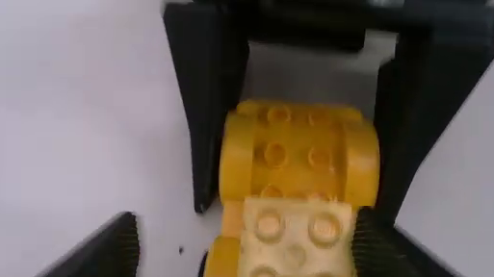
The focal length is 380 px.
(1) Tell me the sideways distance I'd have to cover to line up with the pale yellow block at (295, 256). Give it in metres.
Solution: Looks like 0.013 m to the right.
